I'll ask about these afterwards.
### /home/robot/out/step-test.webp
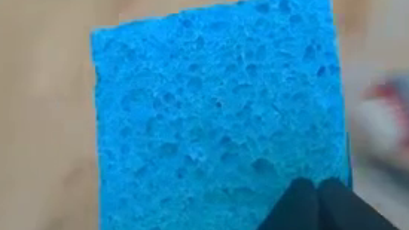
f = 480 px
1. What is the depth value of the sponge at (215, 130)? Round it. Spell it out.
Eleven centimetres
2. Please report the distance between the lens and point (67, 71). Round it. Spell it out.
Thirty-six centimetres
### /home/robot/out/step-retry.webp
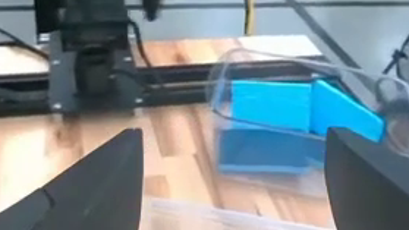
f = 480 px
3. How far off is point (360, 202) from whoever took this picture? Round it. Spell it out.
Nine centimetres
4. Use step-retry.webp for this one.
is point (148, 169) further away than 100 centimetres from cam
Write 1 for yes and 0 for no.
0
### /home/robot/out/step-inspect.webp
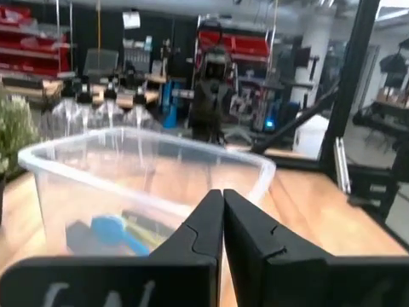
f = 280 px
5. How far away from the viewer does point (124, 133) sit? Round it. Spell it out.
Forty-three centimetres
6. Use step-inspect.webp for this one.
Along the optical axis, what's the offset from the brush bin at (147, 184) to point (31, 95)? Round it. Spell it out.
One hundred forty-seven centimetres
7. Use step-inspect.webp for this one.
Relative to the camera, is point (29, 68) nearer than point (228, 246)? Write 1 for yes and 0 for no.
0
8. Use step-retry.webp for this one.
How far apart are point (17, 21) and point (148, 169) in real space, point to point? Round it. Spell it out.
Two hundred thirty centimetres
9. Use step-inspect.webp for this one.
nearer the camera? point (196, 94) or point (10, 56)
Point (196, 94)
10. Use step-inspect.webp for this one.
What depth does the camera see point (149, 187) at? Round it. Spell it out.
Forty-seven centimetres
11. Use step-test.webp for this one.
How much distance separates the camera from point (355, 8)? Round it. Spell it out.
Forty centimetres
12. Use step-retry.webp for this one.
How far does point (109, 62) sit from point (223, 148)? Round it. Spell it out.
Twenty centimetres
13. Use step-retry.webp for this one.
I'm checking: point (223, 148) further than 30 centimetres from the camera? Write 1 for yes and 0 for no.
1
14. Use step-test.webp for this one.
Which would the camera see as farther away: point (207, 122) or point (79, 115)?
Point (79, 115)
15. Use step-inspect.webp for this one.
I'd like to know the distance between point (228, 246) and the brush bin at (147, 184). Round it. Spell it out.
Thirty-nine centimetres
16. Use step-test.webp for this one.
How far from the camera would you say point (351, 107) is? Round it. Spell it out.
Thirty-five centimetres
